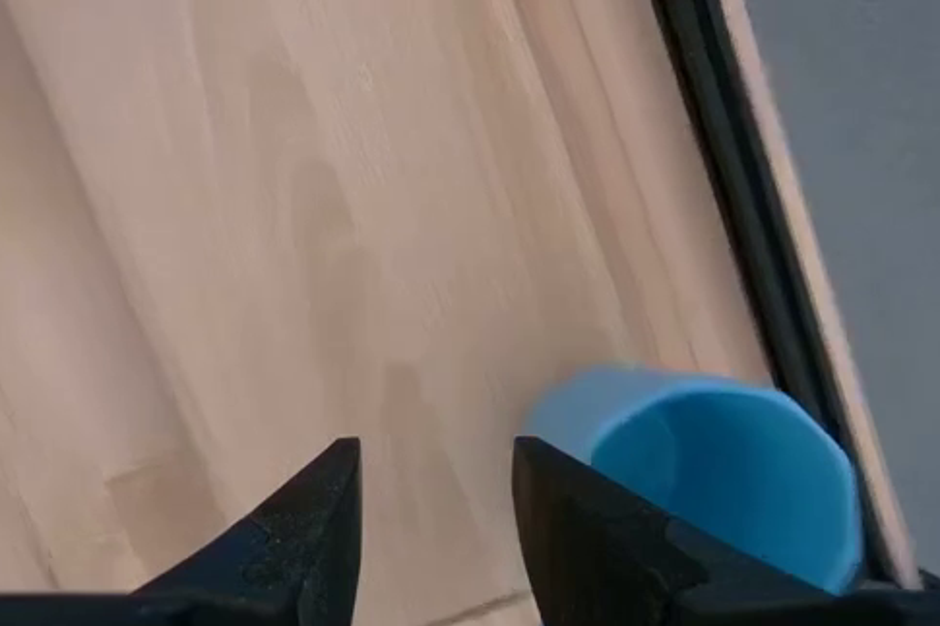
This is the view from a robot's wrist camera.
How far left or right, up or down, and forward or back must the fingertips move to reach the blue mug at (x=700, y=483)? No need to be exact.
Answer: right 115 mm, down 80 mm, forward 119 mm
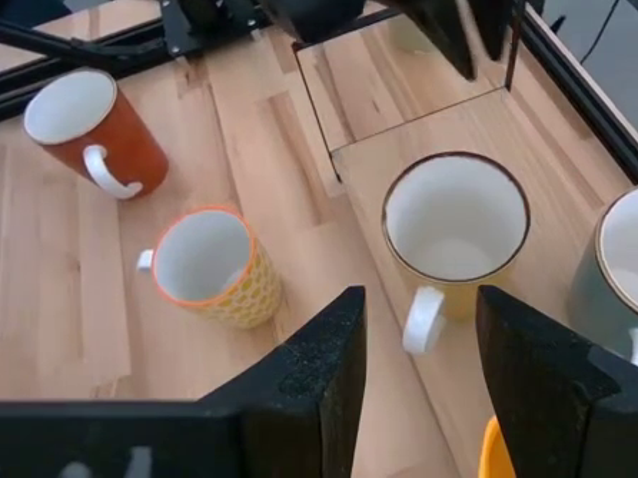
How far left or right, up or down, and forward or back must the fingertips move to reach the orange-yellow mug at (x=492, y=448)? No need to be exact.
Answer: right 49 mm, down 146 mm, forward 96 mm
